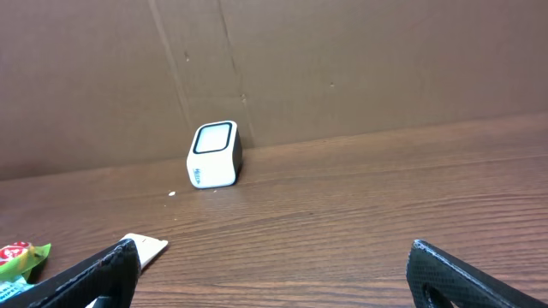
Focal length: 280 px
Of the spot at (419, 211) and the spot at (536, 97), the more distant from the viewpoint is the spot at (536, 97).
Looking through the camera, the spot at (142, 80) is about 63.9 centimetres away.
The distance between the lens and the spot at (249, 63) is 59.1 centimetres.
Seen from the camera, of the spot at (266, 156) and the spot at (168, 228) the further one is the spot at (266, 156).
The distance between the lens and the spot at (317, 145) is 61.4 centimetres.
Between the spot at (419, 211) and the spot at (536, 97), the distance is 41.8 centimetres.
